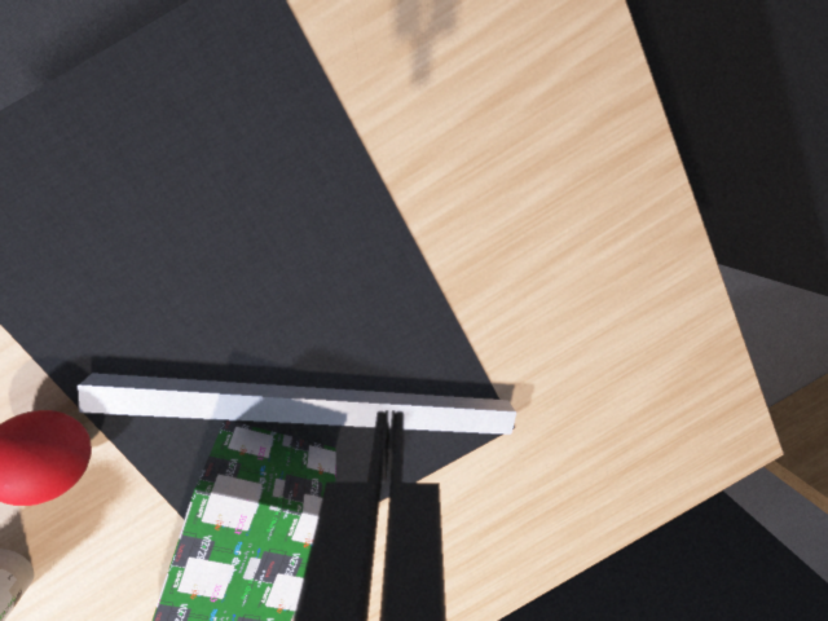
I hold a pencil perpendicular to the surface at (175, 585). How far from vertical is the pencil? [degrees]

0

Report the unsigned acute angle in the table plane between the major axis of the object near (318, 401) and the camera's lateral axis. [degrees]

9

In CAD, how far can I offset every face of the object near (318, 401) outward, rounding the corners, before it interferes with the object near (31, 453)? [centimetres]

0.7

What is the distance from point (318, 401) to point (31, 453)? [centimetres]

16.4

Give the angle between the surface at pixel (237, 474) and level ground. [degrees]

90

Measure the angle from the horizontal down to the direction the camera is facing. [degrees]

70

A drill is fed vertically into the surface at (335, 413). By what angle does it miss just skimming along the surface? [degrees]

90

